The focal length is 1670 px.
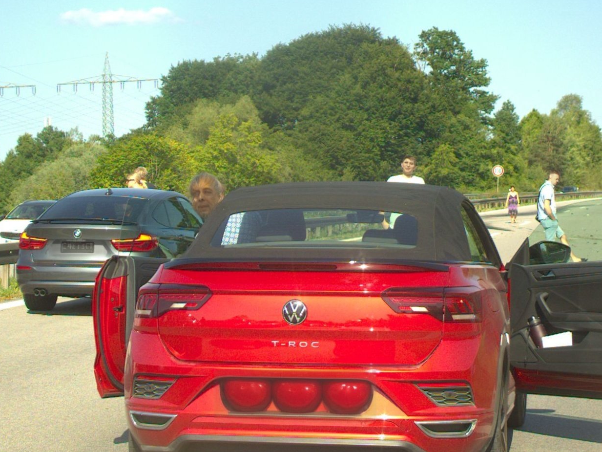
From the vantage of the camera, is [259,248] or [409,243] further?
[259,248]

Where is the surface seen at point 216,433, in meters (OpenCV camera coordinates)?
(-0.37, 0.91, 7.38)

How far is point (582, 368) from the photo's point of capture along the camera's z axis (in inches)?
371

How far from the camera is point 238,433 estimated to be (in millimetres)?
7315

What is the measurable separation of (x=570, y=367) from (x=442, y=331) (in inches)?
93.8

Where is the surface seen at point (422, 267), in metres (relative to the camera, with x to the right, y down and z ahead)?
(0.54, 0.18, 7.53)

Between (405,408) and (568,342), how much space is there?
250cm

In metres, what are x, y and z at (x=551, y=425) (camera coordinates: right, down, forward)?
(1.59, 1.26, 10.69)

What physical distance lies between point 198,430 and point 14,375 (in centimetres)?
614

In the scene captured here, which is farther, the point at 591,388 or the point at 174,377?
the point at 591,388

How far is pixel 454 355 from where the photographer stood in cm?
730

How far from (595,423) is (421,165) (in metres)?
12.1

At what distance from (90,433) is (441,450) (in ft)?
11.5

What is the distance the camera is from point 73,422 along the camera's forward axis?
1067 cm

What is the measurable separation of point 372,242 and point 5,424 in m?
4.05

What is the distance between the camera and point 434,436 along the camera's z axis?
727 cm

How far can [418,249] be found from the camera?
25.3ft

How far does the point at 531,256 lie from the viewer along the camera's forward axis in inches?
388

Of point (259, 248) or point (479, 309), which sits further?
point (259, 248)

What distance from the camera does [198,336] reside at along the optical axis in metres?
7.46

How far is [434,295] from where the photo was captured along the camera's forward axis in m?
7.33
